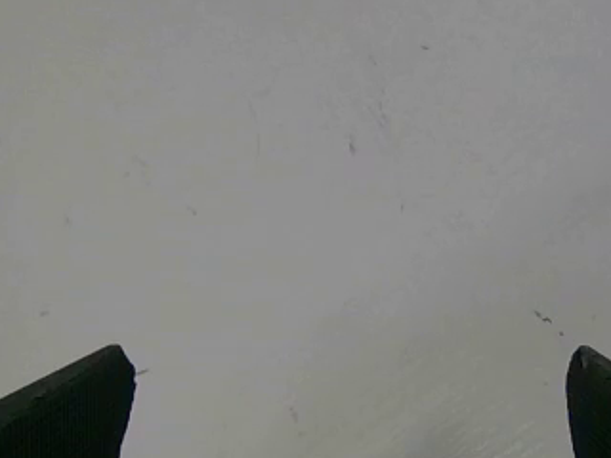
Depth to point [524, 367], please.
0.211 meters
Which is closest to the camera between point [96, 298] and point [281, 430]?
point [281, 430]
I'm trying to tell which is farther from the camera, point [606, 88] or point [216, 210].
point [216, 210]
